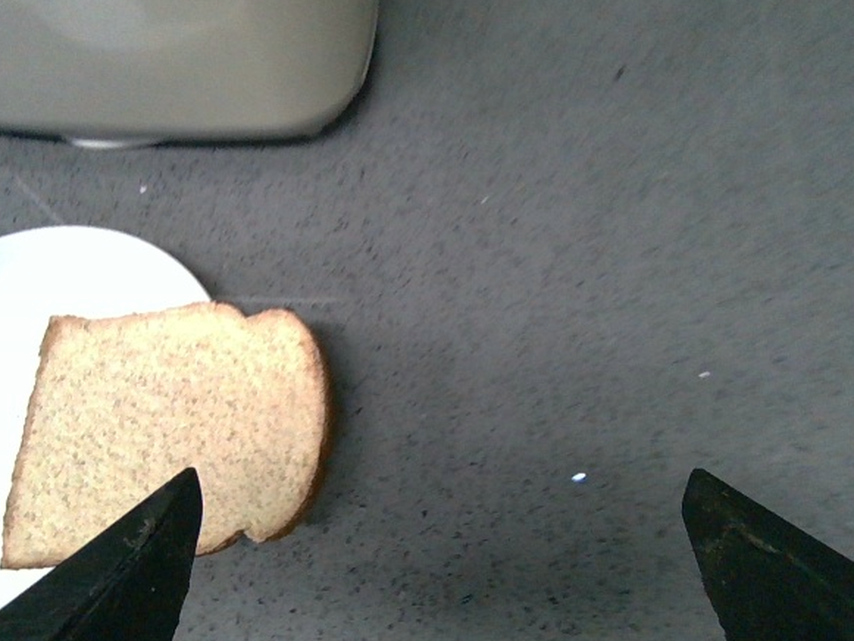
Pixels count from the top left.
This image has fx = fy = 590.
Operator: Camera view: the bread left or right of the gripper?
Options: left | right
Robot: left
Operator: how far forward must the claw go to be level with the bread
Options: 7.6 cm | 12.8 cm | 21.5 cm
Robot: 12.8 cm
